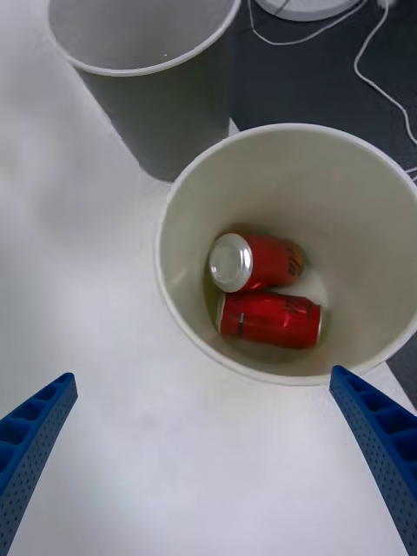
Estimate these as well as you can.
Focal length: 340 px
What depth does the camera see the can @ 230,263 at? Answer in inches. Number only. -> 14.8
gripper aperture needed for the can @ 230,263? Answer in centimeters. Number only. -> 6.5
